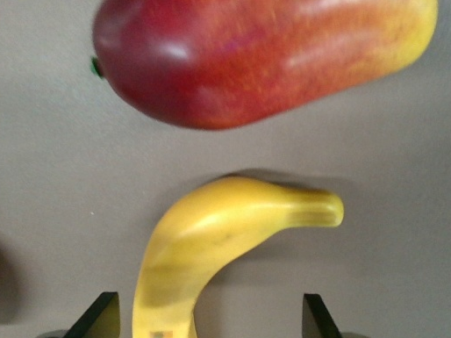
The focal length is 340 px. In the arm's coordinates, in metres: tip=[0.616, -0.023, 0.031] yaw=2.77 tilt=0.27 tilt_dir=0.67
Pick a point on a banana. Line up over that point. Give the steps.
Banana: pixel (185, 279)
Spot straight below the gripper: (222, 271)
Gap right in the image ≈ -0.010 m
Gap up in the image ≈ 0.018 m (measured in the arm's xy plane; from this camera angle, the point appears below the landing spot)
Image right, in the arm's axes = (cos(yaw), sin(yaw)) = (cos(2.77), sin(2.77)) = (-0.932, 0.363)
Image up, in the arm's axes = (-sin(yaw), cos(yaw)) = (-0.363, -0.932)
Move = gap right × image right + gap up × image up = -0.010 × (-0.932, 0.363) + 0.018 × (-0.363, -0.932) = (0.003, -0.020) m
Goal = tip + move = (0.616, -0.023) + (0.003, -0.020) = (0.619, -0.043) m
Length of the move = √(0.003² + (-0.020)²) = 0.02022 m
Lined up already (within 0.02 m)? 0.02022 ≥ 0.02, so no
